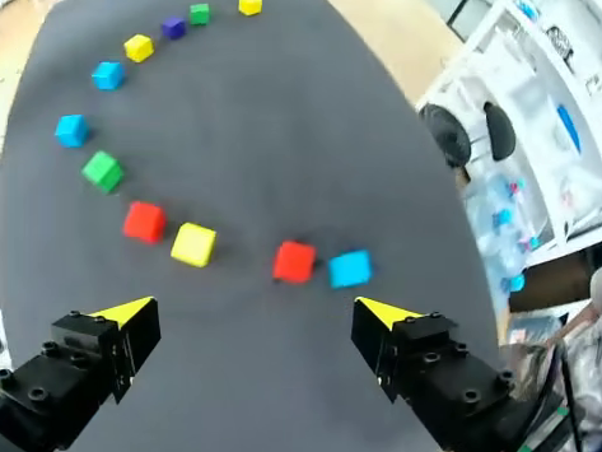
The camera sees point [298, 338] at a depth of 0.27 meters.
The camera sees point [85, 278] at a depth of 0.22 meters.
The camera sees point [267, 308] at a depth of 0.27 meters.
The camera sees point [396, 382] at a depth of 0.07 meters.
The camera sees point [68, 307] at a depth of 0.20 meters.
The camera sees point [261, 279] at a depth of 0.27 meters.
